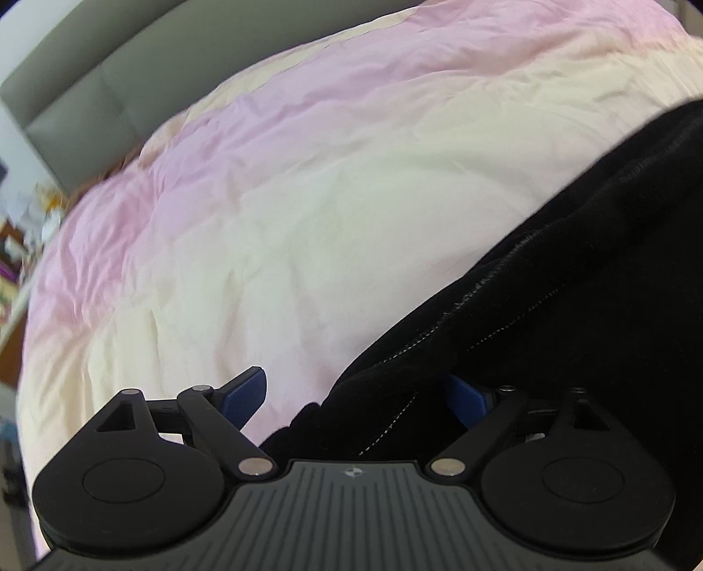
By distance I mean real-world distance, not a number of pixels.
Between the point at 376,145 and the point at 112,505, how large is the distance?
0.957 ft

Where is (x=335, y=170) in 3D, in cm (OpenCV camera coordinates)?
(-1.6, -10.4, 26.8)

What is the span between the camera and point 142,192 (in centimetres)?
37.0

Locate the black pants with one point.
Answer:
[585, 281]

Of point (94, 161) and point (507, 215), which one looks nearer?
point (507, 215)

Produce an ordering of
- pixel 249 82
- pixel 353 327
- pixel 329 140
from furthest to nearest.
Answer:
pixel 249 82
pixel 329 140
pixel 353 327

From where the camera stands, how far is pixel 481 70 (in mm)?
281

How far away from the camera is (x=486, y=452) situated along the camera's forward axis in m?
0.06

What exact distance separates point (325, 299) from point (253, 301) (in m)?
0.06

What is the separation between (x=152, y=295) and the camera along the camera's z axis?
0.896 ft

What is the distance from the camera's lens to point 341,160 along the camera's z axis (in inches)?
10.72

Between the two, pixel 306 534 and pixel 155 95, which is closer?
pixel 306 534

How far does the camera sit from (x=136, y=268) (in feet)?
1.01

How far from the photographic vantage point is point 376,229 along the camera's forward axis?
8.91 inches

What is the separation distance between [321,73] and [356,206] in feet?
0.80

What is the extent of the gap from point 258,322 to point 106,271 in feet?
0.90

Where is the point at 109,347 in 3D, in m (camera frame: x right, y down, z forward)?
(-0.249, 0.057, 0.262)

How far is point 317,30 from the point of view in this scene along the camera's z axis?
61.3 cm
